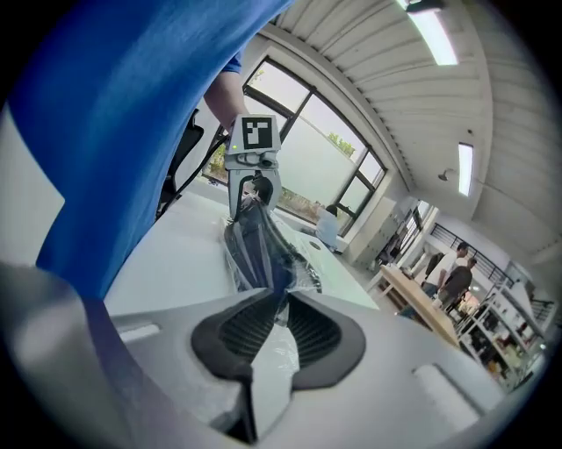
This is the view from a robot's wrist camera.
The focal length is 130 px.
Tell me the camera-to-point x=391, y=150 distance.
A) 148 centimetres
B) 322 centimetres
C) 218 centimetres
C
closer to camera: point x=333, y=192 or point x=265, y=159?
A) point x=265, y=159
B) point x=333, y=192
A
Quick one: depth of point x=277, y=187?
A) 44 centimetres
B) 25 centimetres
B
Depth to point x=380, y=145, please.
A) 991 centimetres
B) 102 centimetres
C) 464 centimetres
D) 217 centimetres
D
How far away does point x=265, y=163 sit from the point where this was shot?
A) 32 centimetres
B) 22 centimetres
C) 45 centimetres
B
